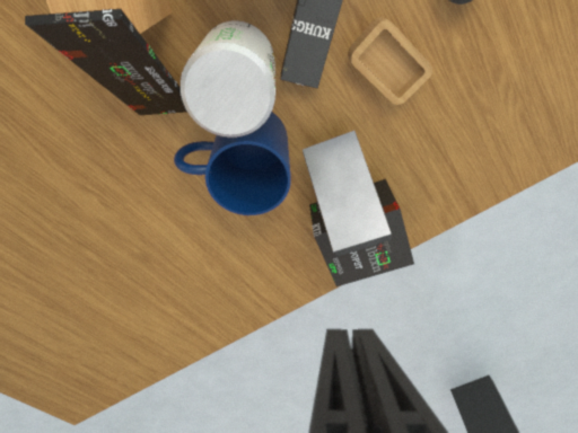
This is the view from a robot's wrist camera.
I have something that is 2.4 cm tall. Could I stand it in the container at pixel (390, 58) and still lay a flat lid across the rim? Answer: no
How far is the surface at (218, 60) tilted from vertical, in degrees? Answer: 90 deg
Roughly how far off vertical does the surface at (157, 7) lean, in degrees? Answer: 0 deg
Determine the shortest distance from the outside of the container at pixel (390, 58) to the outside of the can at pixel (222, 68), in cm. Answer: 7.4 cm
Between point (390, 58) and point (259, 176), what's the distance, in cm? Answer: 18.7 cm
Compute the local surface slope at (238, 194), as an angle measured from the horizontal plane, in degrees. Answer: 90 deg
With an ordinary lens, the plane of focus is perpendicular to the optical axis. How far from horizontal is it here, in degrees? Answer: 35 deg
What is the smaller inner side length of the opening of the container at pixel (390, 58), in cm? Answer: 3.6 cm
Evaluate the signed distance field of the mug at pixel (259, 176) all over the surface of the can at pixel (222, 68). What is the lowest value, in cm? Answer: 1.0 cm
